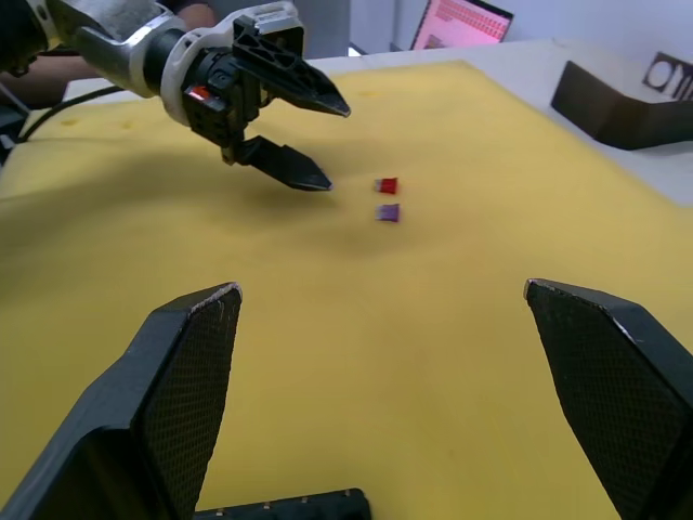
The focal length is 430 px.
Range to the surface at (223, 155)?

0.335 meters

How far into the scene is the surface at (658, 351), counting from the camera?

0.065 meters

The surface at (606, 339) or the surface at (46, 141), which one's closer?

The surface at (606, 339)

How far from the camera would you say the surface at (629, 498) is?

0.067 meters

